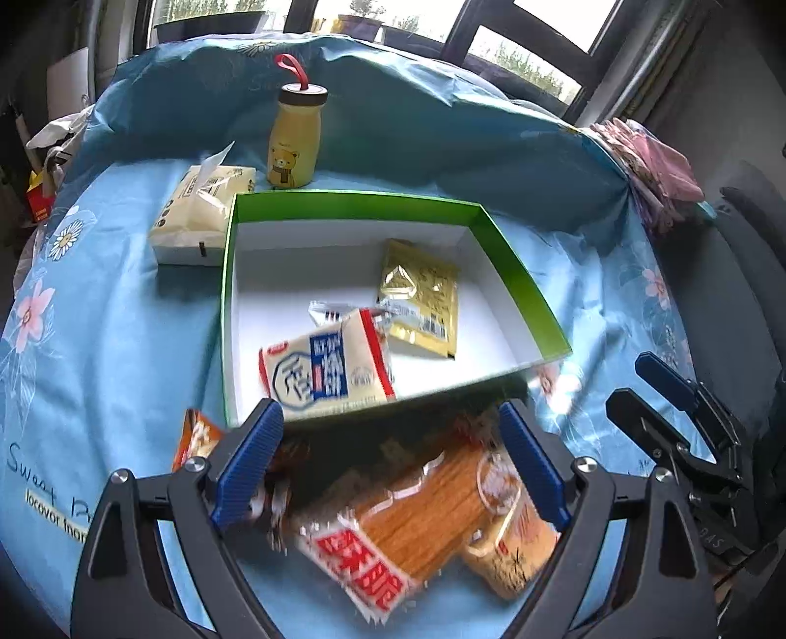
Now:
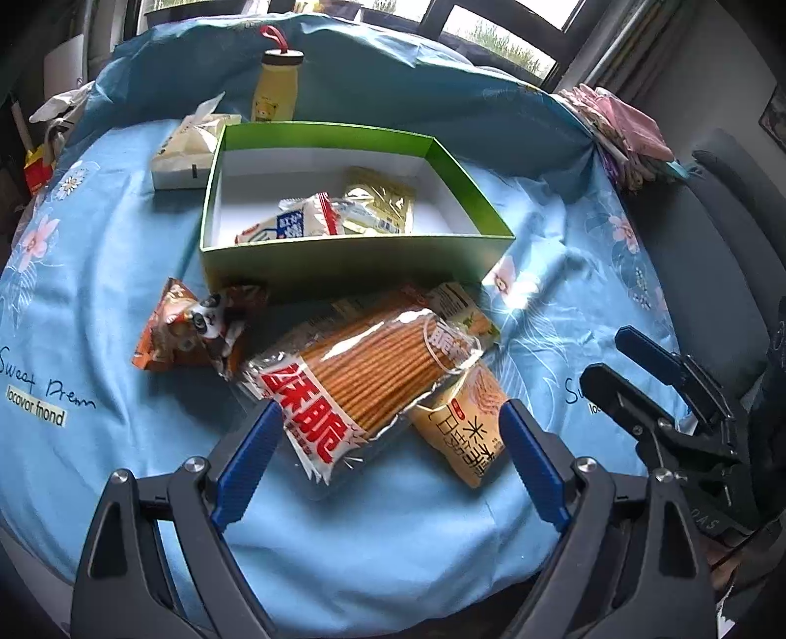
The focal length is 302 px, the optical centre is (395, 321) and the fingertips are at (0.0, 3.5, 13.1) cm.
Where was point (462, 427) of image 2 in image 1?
[505, 562]
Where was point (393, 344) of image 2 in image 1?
[447, 498]
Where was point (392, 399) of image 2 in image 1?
[445, 550]
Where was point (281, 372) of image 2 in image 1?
[336, 538]
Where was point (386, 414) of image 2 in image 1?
[439, 563]
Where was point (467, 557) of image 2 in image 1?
out of view
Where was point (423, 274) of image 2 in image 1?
[474, 394]
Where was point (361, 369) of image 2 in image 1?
[417, 529]
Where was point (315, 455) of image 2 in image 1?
[373, 606]
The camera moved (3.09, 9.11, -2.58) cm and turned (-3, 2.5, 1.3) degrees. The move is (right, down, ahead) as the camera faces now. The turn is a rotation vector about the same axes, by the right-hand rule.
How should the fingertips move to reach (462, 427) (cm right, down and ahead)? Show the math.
In image 1: (505, 562)
Lens distortion: too large to triangulate
Estimated depth ≈ 19.2 cm
Right of the camera ≈ 4.6 cm
Down from the camera ≈ 7.2 cm
From the fingertips = (right, down, depth) − fingertips = (4.6, 7.2, 19.2) − (0.0, 3.5, 13.1) = (4.6, 3.7, 6.1) cm
Is that point where the fingertips would close? no
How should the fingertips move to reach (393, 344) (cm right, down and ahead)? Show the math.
In image 1: (447, 498)
Lens distortion: too large to triangulate
Estimated depth ≈ 20.6 cm
Right of the camera = (x − centre x) × depth ÷ focal length = (393 − 395) × 20.6 ÷ 302 = -0.1 cm
Down from the camera = (y − centre y) × depth ÷ focal length = (344 − 321) × 20.6 ÷ 302 = 1.6 cm
From the fingertips = (right, down, depth) − fingertips = (-0.1, 1.6, 20.6) − (0.0, 3.5, 13.1) = (-0.1, -1.9, 7.5) cm
Is that point where the fingertips would close? no
